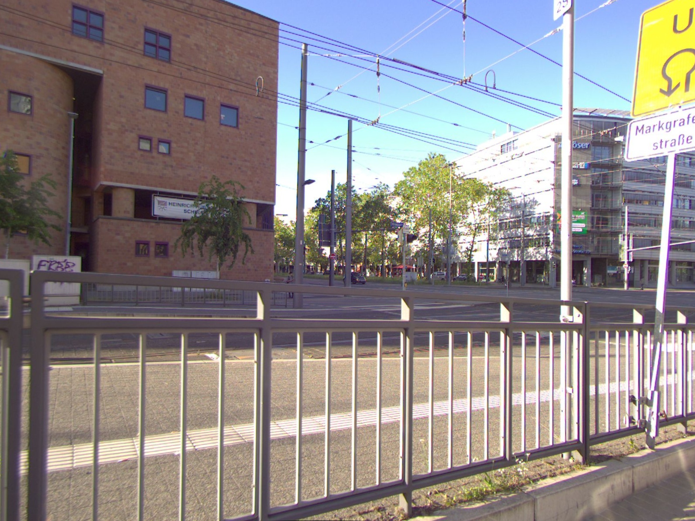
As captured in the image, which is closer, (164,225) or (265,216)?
(164,225)

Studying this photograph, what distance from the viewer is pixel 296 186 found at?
1624 centimetres

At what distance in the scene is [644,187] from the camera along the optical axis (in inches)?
2706

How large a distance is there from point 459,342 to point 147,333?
6290mm

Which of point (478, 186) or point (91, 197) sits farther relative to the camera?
point (478, 186)

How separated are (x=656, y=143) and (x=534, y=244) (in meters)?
71.4

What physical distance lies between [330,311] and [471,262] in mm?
65428

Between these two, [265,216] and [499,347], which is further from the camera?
[265,216]

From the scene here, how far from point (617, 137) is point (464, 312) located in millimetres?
11772

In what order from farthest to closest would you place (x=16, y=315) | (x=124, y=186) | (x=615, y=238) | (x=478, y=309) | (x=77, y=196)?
(x=615, y=238) > (x=77, y=196) > (x=124, y=186) > (x=478, y=309) > (x=16, y=315)

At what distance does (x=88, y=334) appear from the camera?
8056 mm

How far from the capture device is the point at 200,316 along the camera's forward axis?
11.2m

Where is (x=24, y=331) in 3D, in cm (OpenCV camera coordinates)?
(-660, 139, 838)

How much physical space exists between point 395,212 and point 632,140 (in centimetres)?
5875

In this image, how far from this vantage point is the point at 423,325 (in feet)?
35.7

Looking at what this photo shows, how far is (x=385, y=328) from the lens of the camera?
33.5 ft

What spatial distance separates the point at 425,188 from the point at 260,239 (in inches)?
1523

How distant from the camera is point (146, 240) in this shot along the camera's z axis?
27.3 metres

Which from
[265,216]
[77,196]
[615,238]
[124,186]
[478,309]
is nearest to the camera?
[478,309]

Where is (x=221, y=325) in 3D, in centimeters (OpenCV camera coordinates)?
(-298, 147, 993)

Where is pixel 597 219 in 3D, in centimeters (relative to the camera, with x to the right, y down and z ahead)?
(3822, -608, 6787)

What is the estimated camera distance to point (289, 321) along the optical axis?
1092cm

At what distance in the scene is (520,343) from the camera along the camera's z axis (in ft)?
27.6
